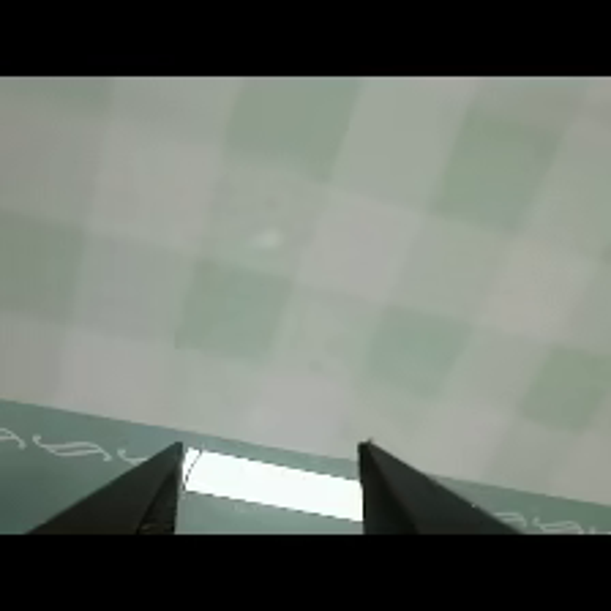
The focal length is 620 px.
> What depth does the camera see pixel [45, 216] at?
Approximately 22.6 cm.
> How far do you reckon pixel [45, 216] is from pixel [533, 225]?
18.8 cm or so.
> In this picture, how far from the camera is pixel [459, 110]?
Somewhere near 22.5 cm.
